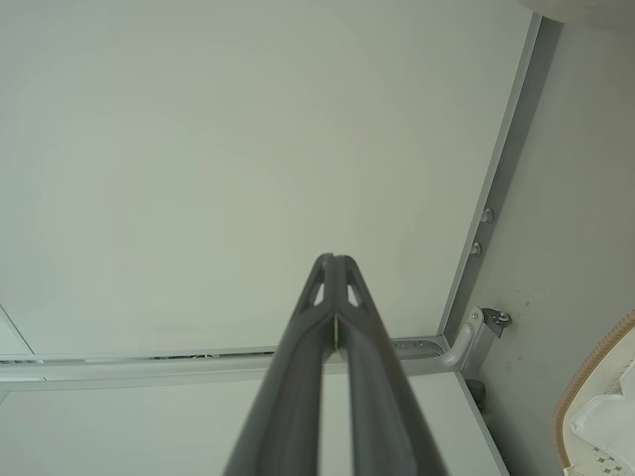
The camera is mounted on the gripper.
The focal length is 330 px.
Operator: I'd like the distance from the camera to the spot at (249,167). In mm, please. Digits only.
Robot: 641
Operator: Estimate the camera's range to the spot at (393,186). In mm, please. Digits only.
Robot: 689
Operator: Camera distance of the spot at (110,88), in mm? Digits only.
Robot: 535
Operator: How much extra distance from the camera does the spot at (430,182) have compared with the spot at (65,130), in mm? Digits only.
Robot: 131
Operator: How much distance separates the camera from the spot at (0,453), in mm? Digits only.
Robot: 625
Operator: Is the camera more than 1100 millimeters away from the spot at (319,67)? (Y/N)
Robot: N.
